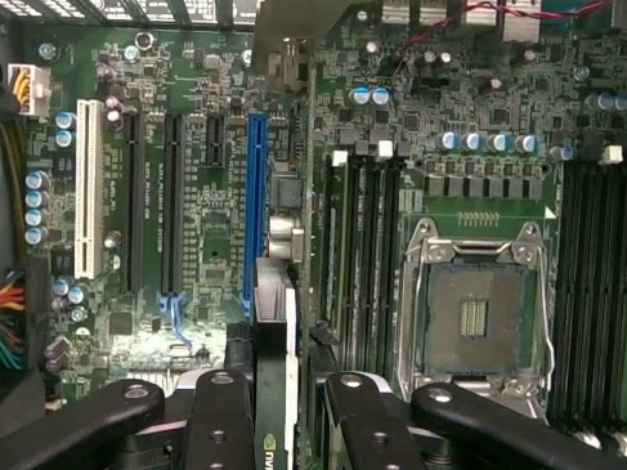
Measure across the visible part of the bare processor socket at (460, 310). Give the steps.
Real size ≈ 7.9 cm
Edges: (398, 308), (547, 313)
Size in the image = √((547 - 398)² + (313 - 308)²) = 149 px
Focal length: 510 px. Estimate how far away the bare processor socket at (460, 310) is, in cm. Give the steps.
Depth = focal length × real size / size in the image = 510 × 7.9 / 149 = 27.0 cm
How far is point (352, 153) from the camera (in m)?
0.257
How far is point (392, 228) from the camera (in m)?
0.258
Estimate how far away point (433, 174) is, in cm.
25.9
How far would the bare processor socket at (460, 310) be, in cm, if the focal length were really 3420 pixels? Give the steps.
Depth = focal length × real size / size in the image = 3420 × 7.9 / 149 = 181.3 cm
